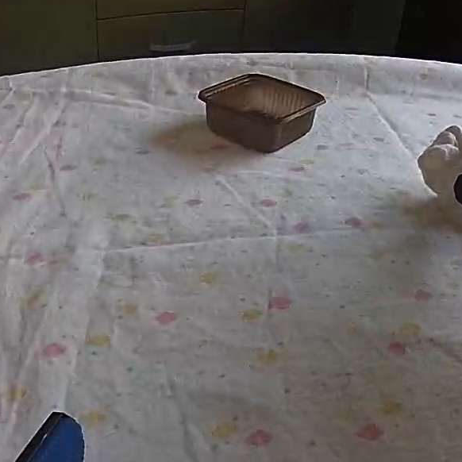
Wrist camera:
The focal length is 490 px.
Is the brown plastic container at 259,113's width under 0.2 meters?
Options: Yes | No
Yes
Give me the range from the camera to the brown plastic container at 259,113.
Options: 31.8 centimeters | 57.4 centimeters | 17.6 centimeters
31.8 centimeters
